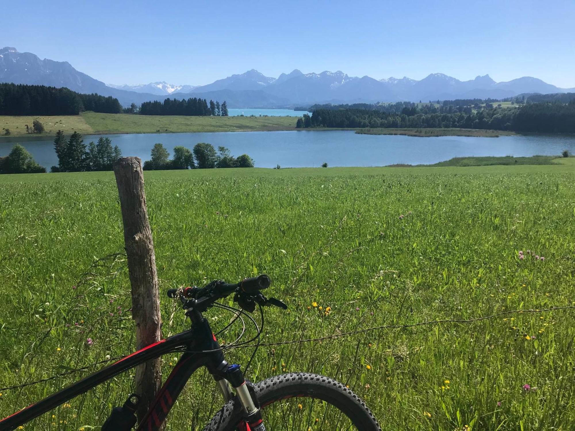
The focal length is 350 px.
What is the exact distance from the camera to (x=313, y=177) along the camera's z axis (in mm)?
22906

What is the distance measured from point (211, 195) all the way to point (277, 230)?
4.82 m

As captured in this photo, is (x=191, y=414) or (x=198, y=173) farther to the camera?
(x=198, y=173)

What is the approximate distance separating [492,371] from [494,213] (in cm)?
687

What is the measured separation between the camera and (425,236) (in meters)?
7.37

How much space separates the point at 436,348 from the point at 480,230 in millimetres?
5048

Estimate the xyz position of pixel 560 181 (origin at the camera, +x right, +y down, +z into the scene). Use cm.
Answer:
(1242, -154, 1591)

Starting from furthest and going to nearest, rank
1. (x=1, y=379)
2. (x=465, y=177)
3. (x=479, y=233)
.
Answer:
(x=465, y=177)
(x=479, y=233)
(x=1, y=379)

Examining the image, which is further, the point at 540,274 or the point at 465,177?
the point at 465,177

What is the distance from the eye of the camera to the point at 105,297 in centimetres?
489

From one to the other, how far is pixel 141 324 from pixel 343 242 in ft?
17.9

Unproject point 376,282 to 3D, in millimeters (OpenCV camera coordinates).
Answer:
(1373, 1036, 5391)

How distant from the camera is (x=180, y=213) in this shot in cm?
940

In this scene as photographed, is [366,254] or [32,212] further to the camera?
[32,212]

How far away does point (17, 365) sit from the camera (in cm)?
353

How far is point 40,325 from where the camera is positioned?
4191 millimetres

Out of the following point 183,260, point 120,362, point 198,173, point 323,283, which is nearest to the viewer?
point 120,362

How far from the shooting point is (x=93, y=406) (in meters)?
2.73

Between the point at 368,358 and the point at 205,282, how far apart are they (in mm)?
2835

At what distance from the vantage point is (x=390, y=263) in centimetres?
607

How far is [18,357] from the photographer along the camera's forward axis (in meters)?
3.63

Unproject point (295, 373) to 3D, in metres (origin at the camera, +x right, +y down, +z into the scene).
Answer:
(0.04, 0.84, 1.86)

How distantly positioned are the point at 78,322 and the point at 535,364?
4959mm
